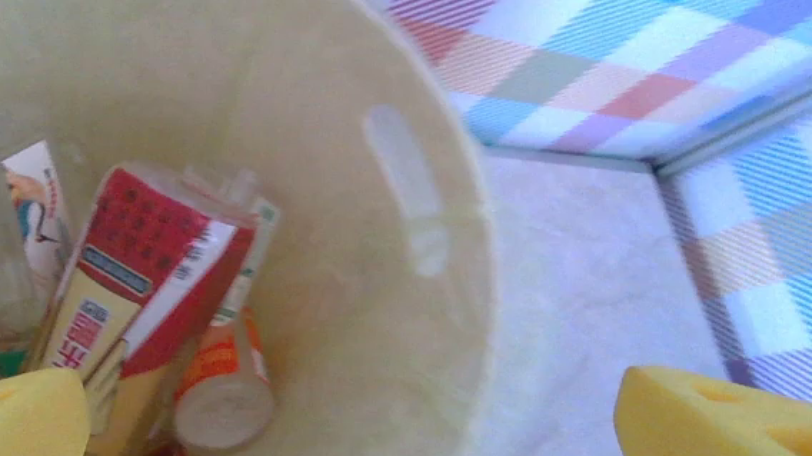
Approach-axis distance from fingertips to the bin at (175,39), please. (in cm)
22.5cm along the approach axis.

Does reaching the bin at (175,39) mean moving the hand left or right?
It's left for the bin at (175,39).

